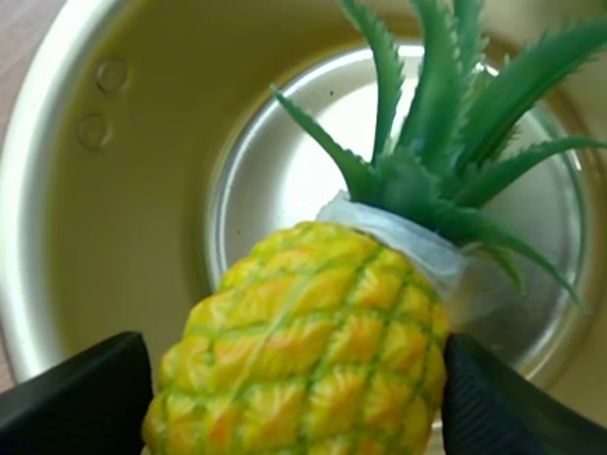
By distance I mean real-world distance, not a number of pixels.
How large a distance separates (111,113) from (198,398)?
0.089 m

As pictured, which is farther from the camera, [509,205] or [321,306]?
[509,205]

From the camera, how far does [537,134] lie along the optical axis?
0.154 metres

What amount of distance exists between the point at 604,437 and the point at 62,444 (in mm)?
80

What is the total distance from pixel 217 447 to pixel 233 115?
117 mm

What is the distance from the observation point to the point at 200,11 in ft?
0.476

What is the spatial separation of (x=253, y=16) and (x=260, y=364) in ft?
0.343

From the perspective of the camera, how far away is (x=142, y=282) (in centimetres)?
16.7

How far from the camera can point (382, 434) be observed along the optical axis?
0.089 meters

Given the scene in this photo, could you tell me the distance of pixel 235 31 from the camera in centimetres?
15.5

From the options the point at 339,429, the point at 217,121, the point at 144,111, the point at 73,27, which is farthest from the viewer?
the point at 217,121

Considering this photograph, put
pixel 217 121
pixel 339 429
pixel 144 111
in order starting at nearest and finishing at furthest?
pixel 339 429 → pixel 144 111 → pixel 217 121

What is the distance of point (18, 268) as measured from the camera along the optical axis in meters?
0.136

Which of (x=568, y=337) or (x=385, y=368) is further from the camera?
(x=568, y=337)

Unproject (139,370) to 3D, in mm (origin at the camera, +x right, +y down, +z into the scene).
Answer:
(-33, 29, 115)

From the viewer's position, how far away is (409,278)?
9.9cm

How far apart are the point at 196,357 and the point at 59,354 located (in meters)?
0.059

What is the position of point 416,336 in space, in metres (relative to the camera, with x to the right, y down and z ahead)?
(0.020, 0.019, 0.096)

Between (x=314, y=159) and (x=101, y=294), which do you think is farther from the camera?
(x=314, y=159)

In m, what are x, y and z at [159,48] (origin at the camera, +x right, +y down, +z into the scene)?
(-0.038, -0.048, 0.148)

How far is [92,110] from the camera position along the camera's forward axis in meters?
0.145

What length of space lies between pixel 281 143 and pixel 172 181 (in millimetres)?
37

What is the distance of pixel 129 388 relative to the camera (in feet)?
0.364
